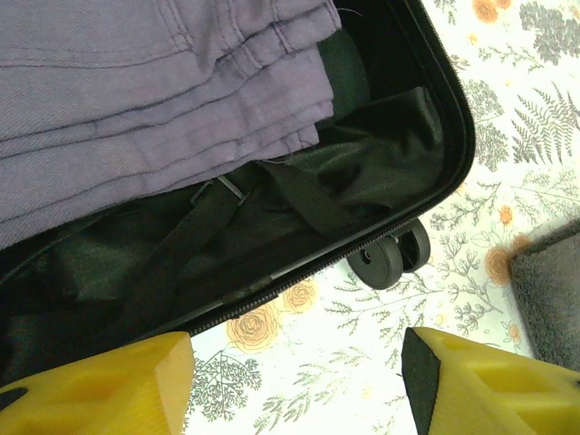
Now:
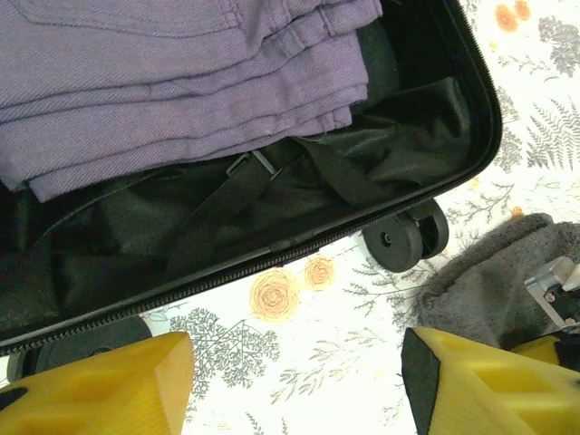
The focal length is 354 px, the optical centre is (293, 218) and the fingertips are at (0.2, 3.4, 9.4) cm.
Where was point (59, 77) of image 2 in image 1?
out of view
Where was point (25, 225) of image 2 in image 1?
out of view
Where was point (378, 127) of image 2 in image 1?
[350, 140]
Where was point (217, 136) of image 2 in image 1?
[176, 167]
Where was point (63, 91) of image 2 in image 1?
out of view
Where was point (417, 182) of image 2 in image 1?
[388, 206]
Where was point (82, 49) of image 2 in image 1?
[13, 92]
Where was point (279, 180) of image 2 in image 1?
[248, 205]
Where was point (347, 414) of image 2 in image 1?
out of view
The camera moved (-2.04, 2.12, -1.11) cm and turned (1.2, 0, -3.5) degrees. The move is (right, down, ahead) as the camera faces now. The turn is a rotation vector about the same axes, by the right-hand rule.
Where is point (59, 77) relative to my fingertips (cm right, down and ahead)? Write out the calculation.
Same point in image 1: out of view, so can't triangulate
Estimated depth ≈ 16.3 cm
Right of the camera ≈ -10.9 cm
Down from the camera ≈ -6.6 cm
From the fingertips = (right, down, depth) - fingertips = (-10.9, -6.6, 16.3) - (0.2, 3.4, 9.4) = (-11.1, -10.0, 6.9) cm
Would the fingertips close on that exact spot? no
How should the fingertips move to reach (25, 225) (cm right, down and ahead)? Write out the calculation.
Same point in image 1: out of view, so can't triangulate
Estimated depth ≈ 18.5 cm
Right of the camera ≈ -14.2 cm
Down from the camera ≈ 0.4 cm
From the fingertips = (right, down, depth) - fingertips = (-14.2, 0.4, 18.5) - (0.2, 3.4, 9.4) = (-14.4, -3.0, 9.1) cm
Would the fingertips close on that exact spot? no
